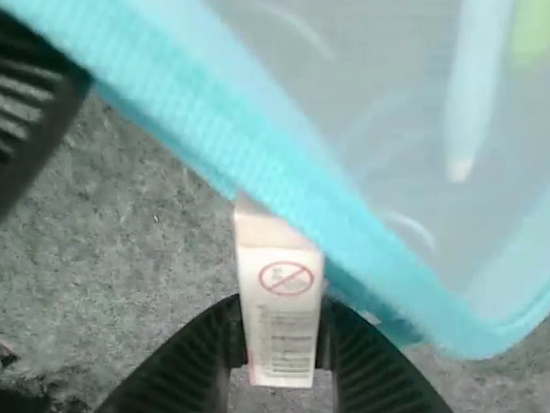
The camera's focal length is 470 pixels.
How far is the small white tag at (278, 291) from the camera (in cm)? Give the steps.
Physical size ≈ 1.9 cm
Edge pixels: (239, 294), (323, 288)
Size in the image = √((323 − 239)² + (294 − 288)²) = 84 px
Depth = focal length × physical size ÷ size in the image = 470 × 1.9 ÷ 84 = 10.6 cm
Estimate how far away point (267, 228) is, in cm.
9.4
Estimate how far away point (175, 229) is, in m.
0.207
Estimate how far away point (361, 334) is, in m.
0.113
